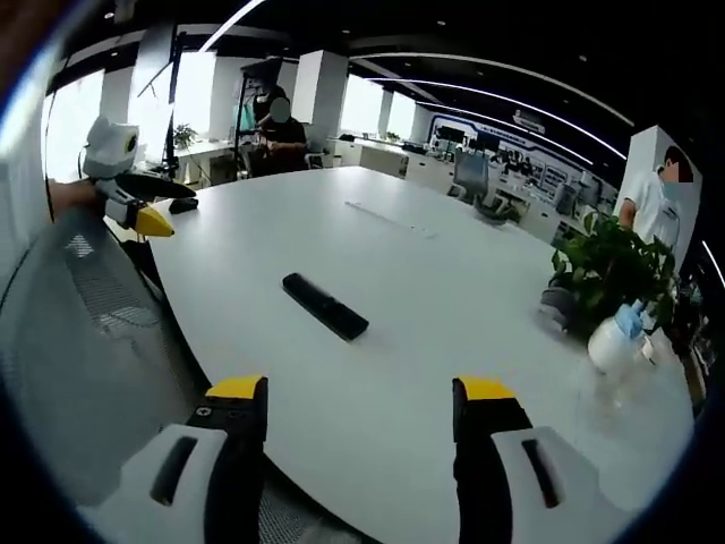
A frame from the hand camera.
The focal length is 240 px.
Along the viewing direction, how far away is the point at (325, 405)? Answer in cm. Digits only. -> 22.4
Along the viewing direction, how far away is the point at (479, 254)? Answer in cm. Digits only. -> 58.6
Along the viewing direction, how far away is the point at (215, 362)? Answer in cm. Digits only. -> 23.5
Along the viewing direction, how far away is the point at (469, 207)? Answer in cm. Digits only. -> 98.7
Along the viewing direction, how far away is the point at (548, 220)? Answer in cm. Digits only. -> 191.0
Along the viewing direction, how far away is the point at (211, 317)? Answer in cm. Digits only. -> 28.9
